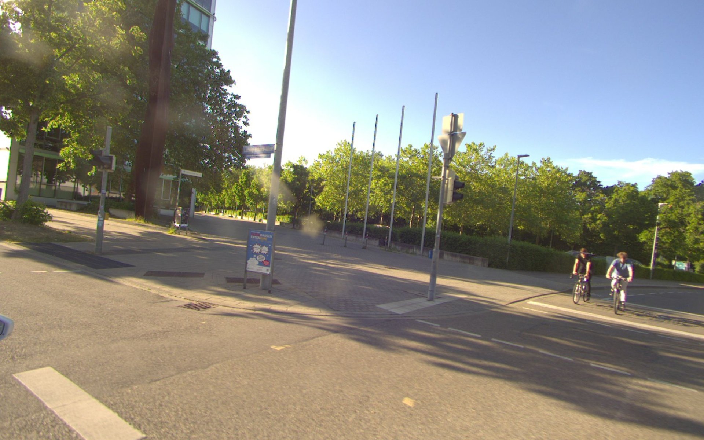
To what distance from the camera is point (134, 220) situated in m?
22.2

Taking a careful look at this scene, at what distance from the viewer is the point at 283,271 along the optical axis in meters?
10.8

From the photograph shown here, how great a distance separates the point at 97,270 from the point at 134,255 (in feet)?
7.99

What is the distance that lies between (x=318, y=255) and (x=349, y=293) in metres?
7.97

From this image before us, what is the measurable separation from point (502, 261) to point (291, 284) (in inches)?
608

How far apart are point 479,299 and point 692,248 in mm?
42306

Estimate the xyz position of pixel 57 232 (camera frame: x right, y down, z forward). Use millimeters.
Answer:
(-10883, 102, 13288)

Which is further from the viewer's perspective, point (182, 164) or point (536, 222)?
point (536, 222)

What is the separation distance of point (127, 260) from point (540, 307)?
11.6m

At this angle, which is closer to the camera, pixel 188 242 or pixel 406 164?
pixel 188 242

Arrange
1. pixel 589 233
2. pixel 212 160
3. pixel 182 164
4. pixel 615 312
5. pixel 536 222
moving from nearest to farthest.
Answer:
pixel 615 312, pixel 182 164, pixel 212 160, pixel 536 222, pixel 589 233

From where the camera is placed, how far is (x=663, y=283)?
27447 mm

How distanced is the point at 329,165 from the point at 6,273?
46288 mm

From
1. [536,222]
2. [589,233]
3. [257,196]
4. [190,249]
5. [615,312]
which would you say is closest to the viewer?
[615,312]

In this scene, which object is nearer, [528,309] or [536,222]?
[528,309]

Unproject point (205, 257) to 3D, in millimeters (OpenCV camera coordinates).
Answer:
(-4839, 865, 11796)

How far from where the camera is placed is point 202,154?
27601 mm

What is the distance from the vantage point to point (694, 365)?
6208 millimetres

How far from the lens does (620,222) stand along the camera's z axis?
28161 millimetres

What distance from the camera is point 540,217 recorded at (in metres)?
46.2

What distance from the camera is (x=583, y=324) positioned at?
8.58 meters

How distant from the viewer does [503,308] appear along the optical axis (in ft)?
31.1

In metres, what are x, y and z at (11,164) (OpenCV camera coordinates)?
(-25.52, -4.73, 26.95)
